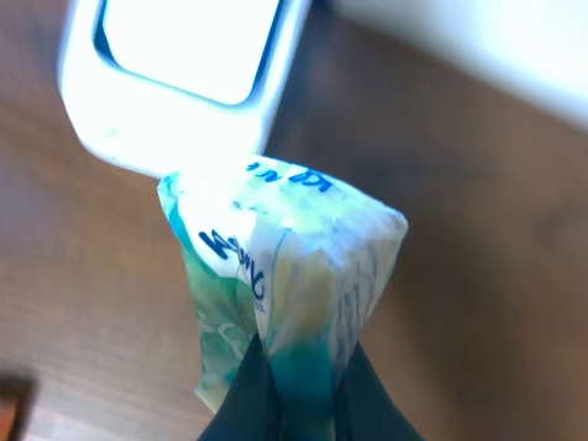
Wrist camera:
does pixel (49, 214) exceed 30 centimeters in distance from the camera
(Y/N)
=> N
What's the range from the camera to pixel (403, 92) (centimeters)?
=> about 26.4 centimeters
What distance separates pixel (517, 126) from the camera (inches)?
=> about 11.1 inches
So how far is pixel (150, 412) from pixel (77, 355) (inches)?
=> about 1.8 inches
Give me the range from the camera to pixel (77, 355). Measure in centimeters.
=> about 20.1 centimeters
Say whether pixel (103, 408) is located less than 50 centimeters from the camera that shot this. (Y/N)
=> Y
